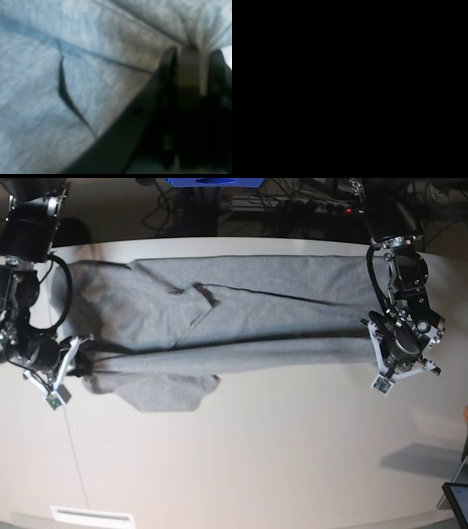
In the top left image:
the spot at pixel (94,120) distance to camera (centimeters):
16.4
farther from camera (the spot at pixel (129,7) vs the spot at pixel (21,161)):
spot at pixel (21,161)
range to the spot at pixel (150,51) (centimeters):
14.6
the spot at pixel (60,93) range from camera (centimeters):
17.7
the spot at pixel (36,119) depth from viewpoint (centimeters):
18.2
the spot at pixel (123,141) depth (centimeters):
7.5
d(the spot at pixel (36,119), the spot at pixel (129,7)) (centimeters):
8.5
